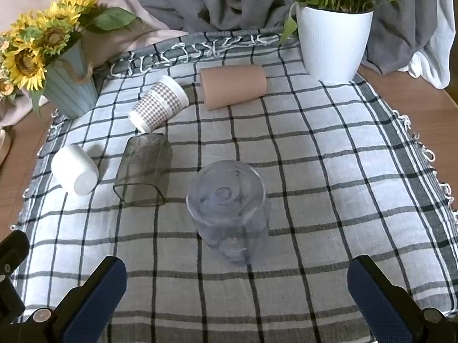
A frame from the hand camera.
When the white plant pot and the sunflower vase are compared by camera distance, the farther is the sunflower vase.
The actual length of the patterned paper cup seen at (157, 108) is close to 0.103 m.
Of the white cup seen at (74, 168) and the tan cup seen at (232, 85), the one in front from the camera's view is the white cup.
